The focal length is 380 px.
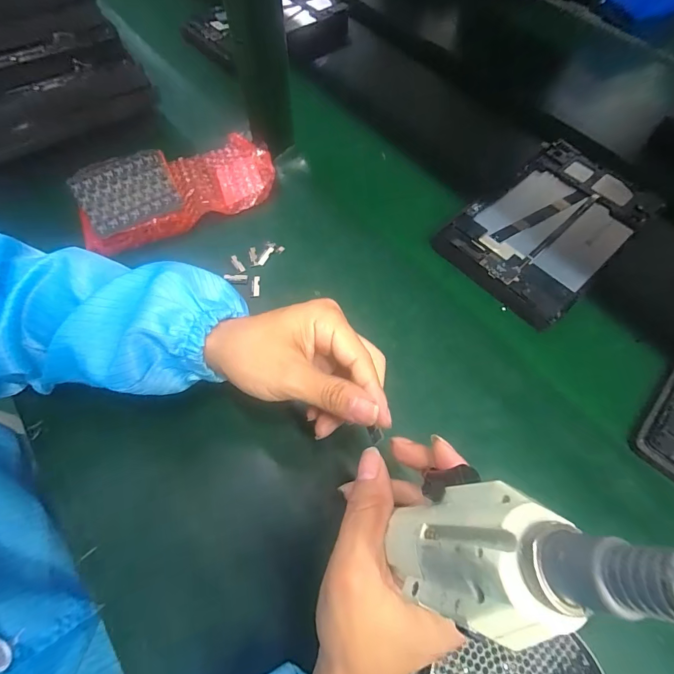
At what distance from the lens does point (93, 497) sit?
1.021 ft

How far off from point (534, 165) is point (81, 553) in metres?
0.597

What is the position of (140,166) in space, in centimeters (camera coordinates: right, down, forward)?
(-23.0, -20.1, 44.3)

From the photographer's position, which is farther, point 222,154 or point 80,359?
point 222,154

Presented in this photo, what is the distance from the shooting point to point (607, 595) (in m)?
0.082

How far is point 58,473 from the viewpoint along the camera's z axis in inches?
12.73

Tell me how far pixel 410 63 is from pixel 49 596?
2.693 ft

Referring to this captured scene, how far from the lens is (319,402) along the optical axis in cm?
21.8

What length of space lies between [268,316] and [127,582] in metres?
0.221

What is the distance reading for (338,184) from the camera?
465mm

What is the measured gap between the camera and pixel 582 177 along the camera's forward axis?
45.4 cm

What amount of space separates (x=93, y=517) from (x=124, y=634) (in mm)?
85

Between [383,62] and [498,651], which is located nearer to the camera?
[498,651]

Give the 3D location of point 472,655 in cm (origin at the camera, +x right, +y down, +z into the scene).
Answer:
(9.0, 20.9, 26.0)

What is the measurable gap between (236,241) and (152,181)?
0.401 ft

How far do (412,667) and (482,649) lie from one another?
0.125 metres

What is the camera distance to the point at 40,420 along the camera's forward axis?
33.4cm

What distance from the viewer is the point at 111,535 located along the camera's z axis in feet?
0.974

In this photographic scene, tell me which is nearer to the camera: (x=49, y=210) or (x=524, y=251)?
(x=524, y=251)

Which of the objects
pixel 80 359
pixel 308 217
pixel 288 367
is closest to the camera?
pixel 288 367

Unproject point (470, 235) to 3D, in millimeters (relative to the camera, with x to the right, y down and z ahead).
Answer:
(146, -113, 411)

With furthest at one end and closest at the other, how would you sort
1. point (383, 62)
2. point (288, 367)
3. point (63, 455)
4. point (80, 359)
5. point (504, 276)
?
point (383, 62) → point (504, 276) → point (63, 455) → point (80, 359) → point (288, 367)

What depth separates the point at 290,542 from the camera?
0.973 ft
